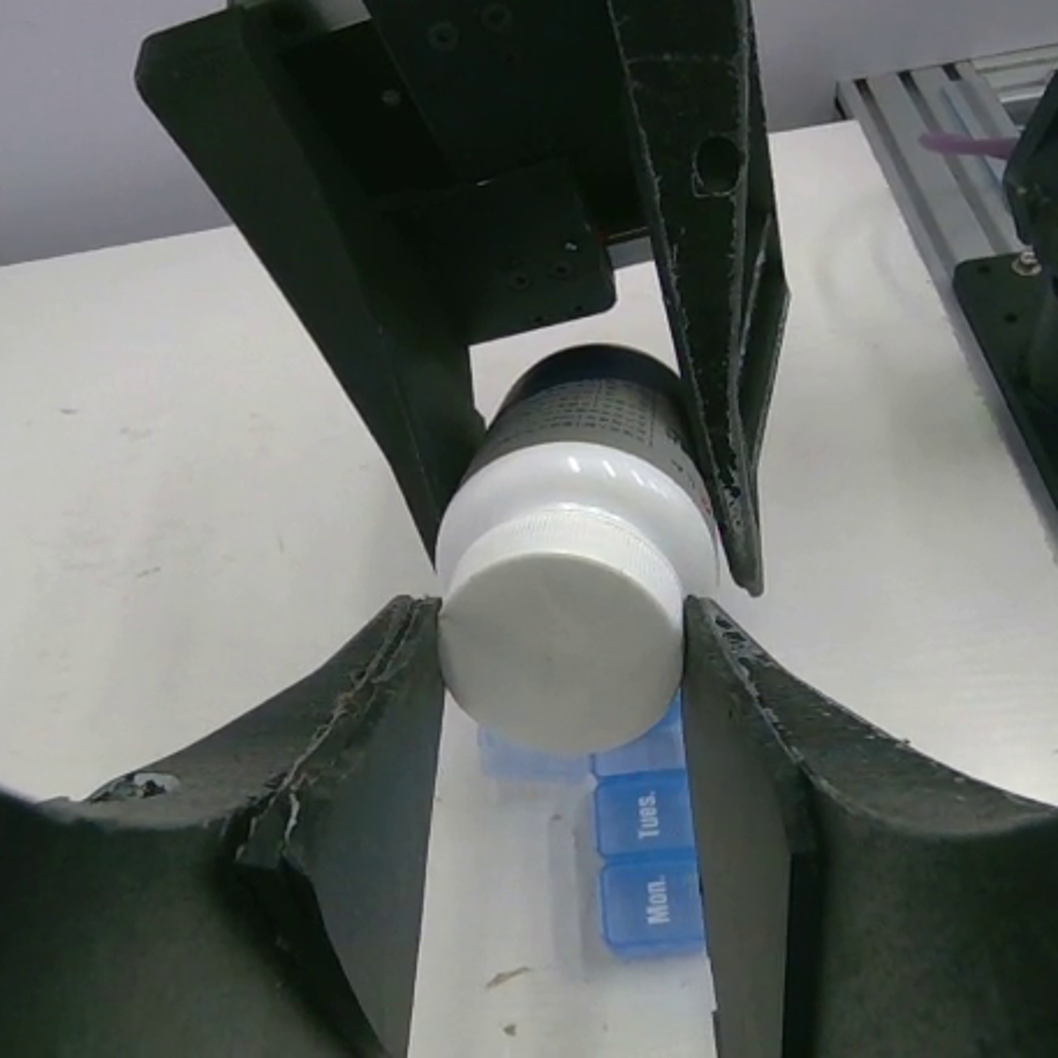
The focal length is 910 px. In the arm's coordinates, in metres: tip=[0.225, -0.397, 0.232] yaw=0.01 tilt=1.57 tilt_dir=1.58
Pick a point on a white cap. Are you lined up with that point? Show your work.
White cap: pixel (559, 616)
Going straight down, the gripper lands at: (564, 621)
Gap right in the image ≈ 0.002 m
Gap up in the image ≈ -0.005 m
Image right, in the arm's axes = (cos(yaw), sin(yaw)) = (cos(0.01), sin(0.01)) = (1.000, 0.010)
Image up, in the arm's axes = (-sin(yaw), cos(yaw)) = (-0.010, 1.000)
Move = gap right × image right + gap up × image up = 0.002 × (1.000, 0.010) + (-0.005) × (-0.010, 1.000) = (0.002, -0.005) m
Target = tip + move = (0.225, -0.397) + (0.002, -0.005) = (0.227, -0.402) m
Distance to move = √(0.002² + (-0.005)²) = 0.005 m
Lined up (within 0.02 m)? 0.005 < 0.02, so yes
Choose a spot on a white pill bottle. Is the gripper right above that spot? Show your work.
White pill bottle: pixel (575, 531)
Going straight down, the gripper lands at: (564, 621)
Gap right in the image ≈ 0.005 m
Gap up in the image ≈ 0.004 m
Image right, in the arm's axes = (cos(yaw), sin(yaw)) = (cos(0.01), sin(0.01)) = (1.000, 0.010)
Image up, in the arm's axes = (-sin(yaw), cos(yaw)) = (-0.010, 1.000)
Move = gap right × image right + gap up × image up = 0.005 × (1.000, 0.010) + 0.004 × (-0.010, 1.000) = (0.005, 0.004) m
Target = tip + move = (0.225, -0.397) + (0.005, 0.004) = (0.230, -0.393) m
Distance to move = √(0.005² + 0.004²) = 0.006 m
Lined up (within 0.02 m)? 0.006 < 0.02, so yes
